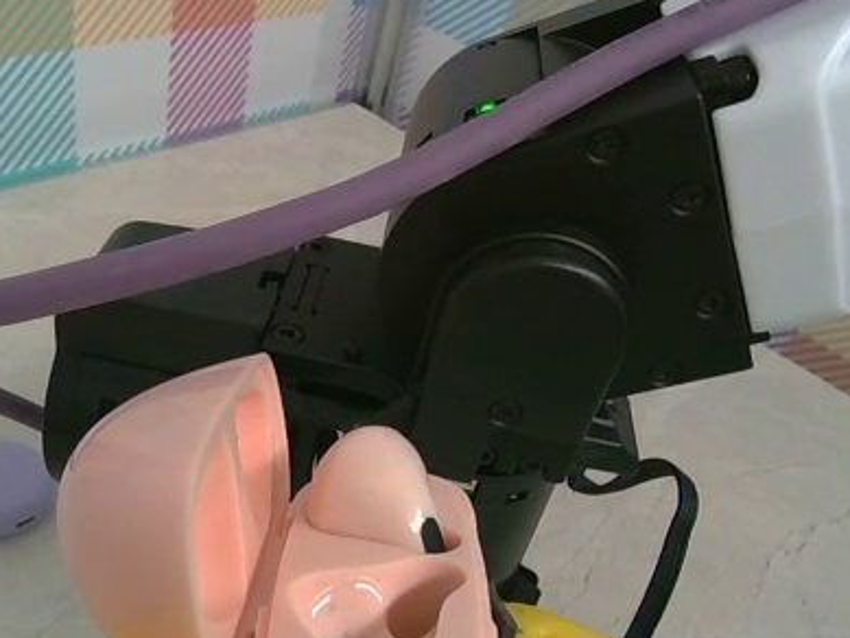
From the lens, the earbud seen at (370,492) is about 8.4 centimeters away.
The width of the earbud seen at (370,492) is 1.2 centimeters.
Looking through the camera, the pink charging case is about 7.6 centimeters away.
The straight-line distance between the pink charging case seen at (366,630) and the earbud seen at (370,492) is 1.4 centimeters.
